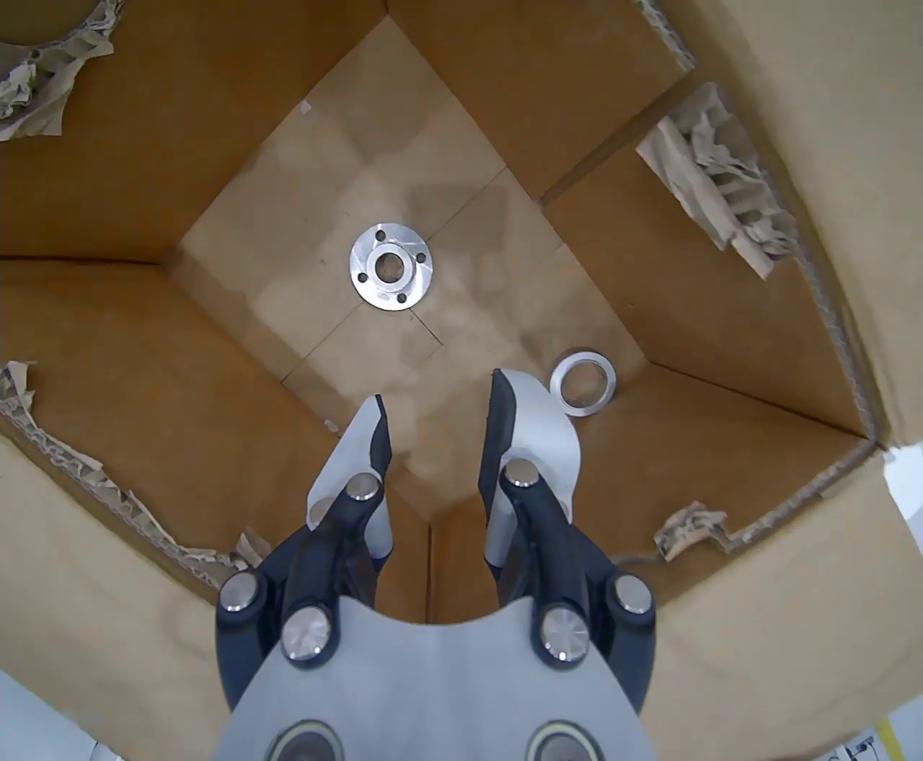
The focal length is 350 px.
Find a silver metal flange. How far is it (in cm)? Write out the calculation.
Position in the image: (389, 260)
Edge pixels: (391, 223), (391, 310)
Apparent size = 310 - 223 = 87 px
True size ≈ 6.0 cm
Depth = focal length × true size / apparent size = 350 × 6.0 / 87 = 24.1 cm
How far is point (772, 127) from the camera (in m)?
0.086
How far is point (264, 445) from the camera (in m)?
0.205
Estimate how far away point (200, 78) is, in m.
0.140
